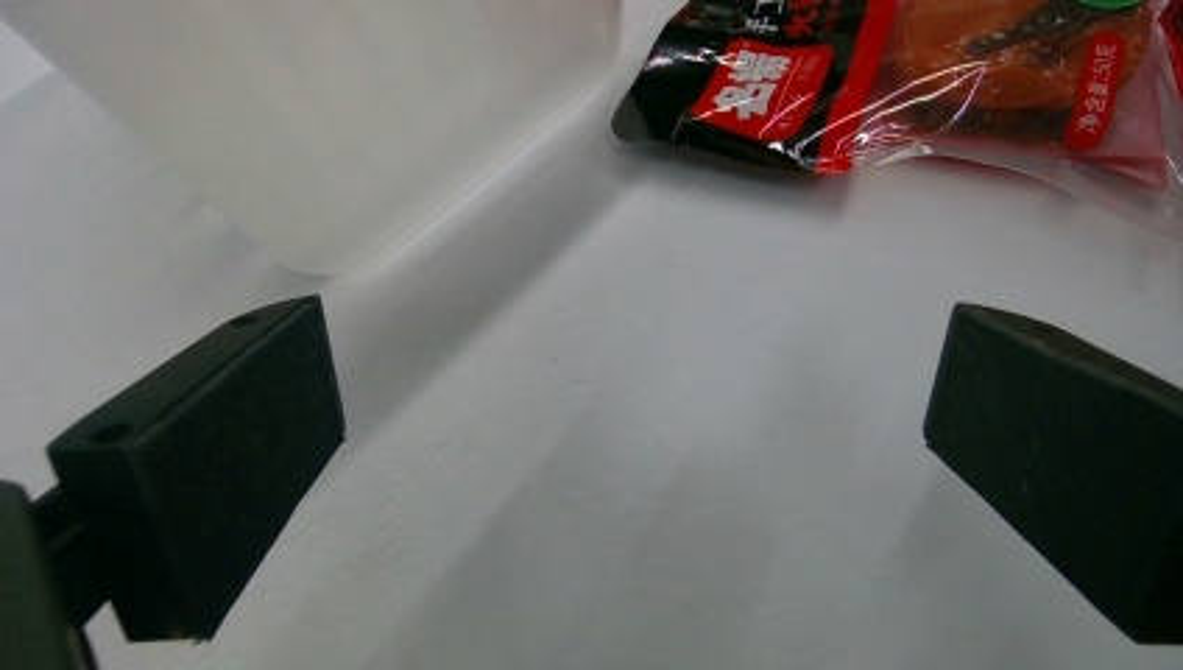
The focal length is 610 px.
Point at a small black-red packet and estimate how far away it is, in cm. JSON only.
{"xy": [749, 90], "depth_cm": 17.5}
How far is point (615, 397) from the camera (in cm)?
14.4
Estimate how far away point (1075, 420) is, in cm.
6.9
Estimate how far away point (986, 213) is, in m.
0.157
